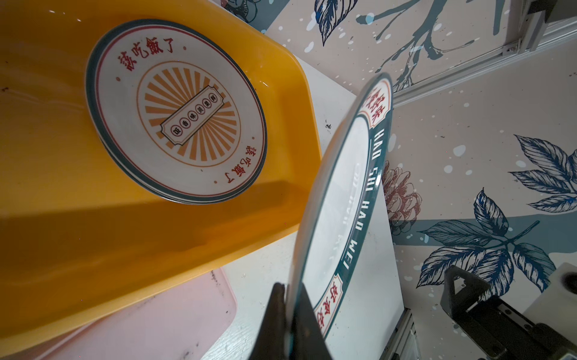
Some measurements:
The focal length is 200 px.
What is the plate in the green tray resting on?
The tray is yellow rather than green, and the plate rests on the inside of it.
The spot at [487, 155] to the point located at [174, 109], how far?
0.806 meters.
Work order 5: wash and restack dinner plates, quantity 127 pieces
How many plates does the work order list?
The work order lists 127 pieces.
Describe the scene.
A dark gripper holds a white plate with a teal rim, tilted nearly edge-on to the camera. To its left, another decorated plate lies in a yellow tray, with a pale pink item below the tray on a white surface. The wall on the right is covered in large blue leaves and other plant drawings.
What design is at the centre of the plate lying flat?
Orange sunburst rays around a label
